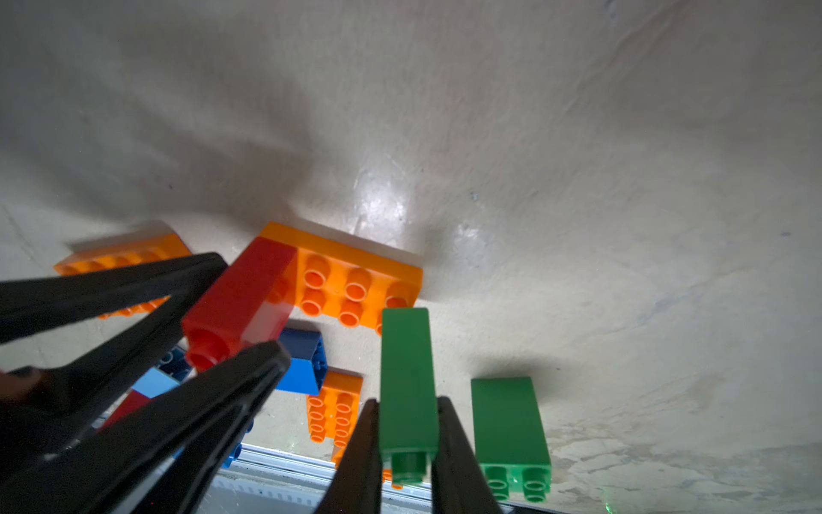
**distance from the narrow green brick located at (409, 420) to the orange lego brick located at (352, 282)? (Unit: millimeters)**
49 mm.

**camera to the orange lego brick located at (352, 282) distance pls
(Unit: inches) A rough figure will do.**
4 in.

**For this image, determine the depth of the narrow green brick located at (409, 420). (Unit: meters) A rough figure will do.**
0.08 m.

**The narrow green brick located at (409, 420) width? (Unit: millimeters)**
15 mm.

